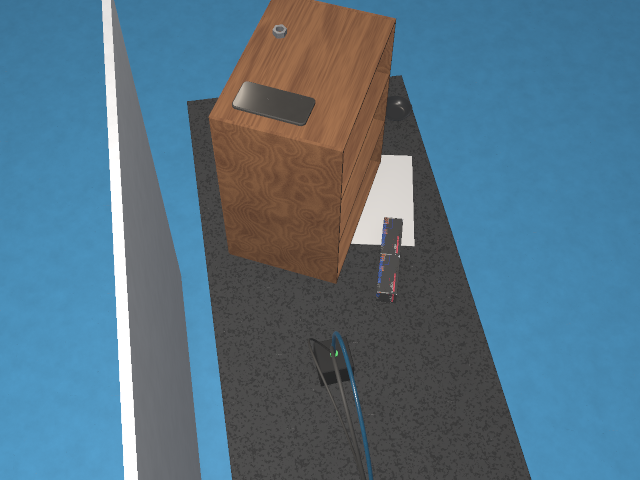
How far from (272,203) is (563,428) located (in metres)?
1.432

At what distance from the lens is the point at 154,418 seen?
1600 mm

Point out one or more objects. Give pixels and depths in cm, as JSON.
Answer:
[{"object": "phone", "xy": [274, 103], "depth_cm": 160.7}]

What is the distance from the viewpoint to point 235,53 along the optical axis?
360.5cm

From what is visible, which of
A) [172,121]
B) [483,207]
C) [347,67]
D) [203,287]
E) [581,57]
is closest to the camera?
[347,67]

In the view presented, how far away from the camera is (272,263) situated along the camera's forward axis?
195.9cm

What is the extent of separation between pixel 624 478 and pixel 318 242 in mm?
1409

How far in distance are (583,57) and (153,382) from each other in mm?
2656

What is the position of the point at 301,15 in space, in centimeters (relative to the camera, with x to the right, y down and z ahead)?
(-3.9, -47.0, 175.9)

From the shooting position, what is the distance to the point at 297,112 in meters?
1.594

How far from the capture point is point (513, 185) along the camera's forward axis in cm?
321.6

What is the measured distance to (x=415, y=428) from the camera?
1.749 m

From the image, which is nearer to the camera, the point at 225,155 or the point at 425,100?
the point at 225,155

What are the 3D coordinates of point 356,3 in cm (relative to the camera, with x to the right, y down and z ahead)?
(16.5, -106.8, 379.1)

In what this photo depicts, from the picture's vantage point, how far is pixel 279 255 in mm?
1920

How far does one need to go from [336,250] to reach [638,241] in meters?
1.685

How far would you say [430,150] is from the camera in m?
3.311

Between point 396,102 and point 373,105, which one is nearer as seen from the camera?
point 373,105
